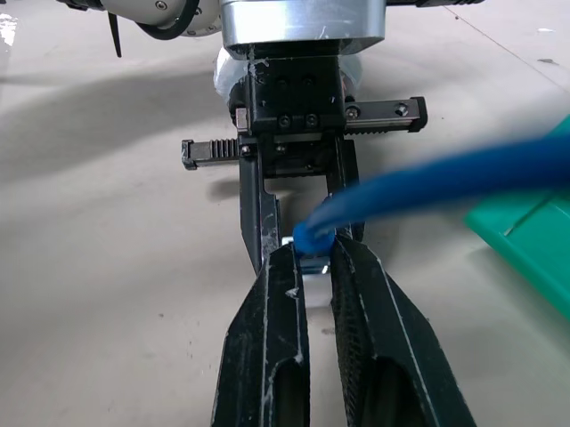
Input: Point (140, 335): less than 3 in from camera? Reply YES or NO.
Output: NO
Input: Along the viewing direction, how far away is point (441, 255), in inches?
Output: 5.7
Input: Let me know the depth of point (26, 174). Use inches.
Output: 7.4
Input: How far from the camera would you say point (159, 241) is, in inches?
Output: 6.1
Input: Which is closest to the camera between point (528, 230) and point (87, 103)?
Output: point (528, 230)
